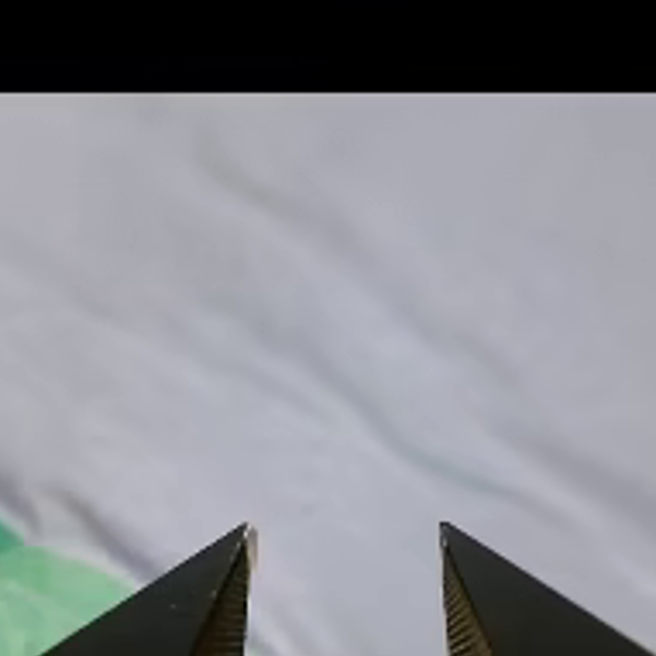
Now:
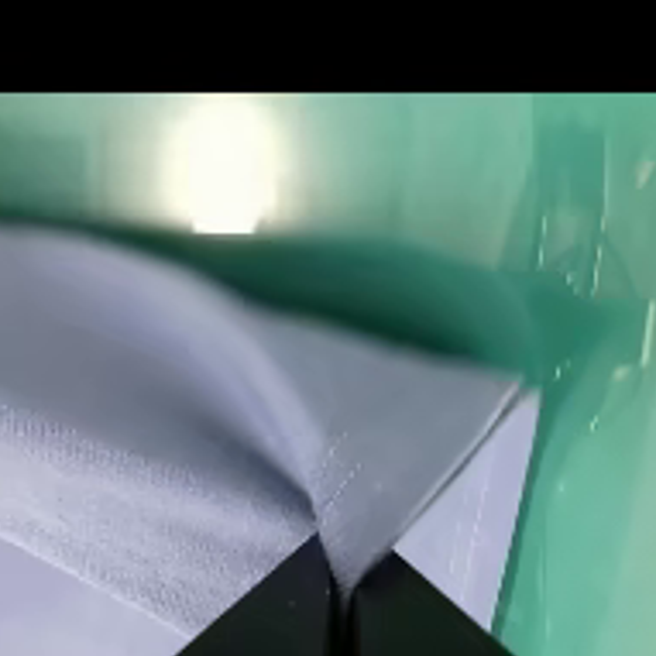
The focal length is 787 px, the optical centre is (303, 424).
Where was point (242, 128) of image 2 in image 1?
out of view
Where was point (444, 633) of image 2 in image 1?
on the gripper
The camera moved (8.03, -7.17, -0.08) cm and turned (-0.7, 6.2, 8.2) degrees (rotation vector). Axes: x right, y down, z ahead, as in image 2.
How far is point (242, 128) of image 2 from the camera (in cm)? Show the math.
In image 1: out of view, so can't triangulate
Depth by eye ~ 29.0 cm
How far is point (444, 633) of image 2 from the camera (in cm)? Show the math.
In image 1: it moves with the camera, so can't triangulate
Depth by eye ~ 11.6 cm
